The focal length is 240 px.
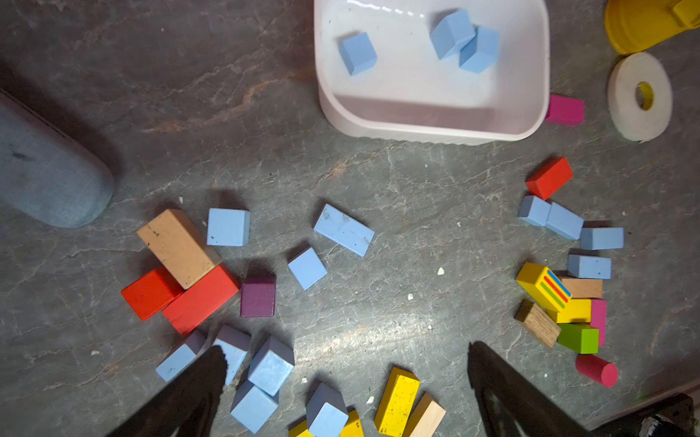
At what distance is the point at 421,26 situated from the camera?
28.9 centimetres

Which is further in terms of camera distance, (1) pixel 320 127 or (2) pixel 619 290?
(2) pixel 619 290

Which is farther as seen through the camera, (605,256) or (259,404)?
(605,256)

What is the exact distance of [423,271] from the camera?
0.293m

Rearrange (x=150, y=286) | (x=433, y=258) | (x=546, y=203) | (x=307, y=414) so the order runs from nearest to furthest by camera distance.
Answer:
(x=150, y=286) → (x=307, y=414) → (x=433, y=258) → (x=546, y=203)

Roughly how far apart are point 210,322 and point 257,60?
0.815ft

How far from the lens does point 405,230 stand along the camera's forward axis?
0.288 m

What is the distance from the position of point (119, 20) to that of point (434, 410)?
48.6 centimetres

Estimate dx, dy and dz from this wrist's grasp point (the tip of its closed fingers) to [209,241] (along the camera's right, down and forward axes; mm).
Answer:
(-118, -30, 116)

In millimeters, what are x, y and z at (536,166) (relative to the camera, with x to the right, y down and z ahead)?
(258, -64, 335)

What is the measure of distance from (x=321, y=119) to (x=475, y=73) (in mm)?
206

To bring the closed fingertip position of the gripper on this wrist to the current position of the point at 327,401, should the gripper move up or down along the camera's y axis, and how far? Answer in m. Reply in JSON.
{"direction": "down", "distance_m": 0.117}

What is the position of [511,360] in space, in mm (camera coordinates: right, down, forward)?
(216, 178, 323)

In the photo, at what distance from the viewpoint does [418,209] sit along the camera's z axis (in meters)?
0.292

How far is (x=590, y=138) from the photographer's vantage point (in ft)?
1.180

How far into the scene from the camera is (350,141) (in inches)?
10.75

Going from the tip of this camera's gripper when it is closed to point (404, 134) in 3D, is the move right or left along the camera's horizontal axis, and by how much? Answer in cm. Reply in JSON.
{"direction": "right", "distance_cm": 5.5}

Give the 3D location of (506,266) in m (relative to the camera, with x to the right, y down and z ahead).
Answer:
(0.210, 0.062, 0.322)

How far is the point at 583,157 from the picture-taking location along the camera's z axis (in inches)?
14.03

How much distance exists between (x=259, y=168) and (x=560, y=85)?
0.422 meters

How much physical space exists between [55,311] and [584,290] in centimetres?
59.0

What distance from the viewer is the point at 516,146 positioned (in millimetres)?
328

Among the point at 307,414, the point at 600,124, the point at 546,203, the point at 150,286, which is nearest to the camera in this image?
the point at 150,286

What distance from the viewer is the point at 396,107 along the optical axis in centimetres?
28.3

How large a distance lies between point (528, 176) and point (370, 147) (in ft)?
0.742

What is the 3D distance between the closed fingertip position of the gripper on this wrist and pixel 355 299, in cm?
18.2

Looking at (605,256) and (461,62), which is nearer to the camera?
(461,62)
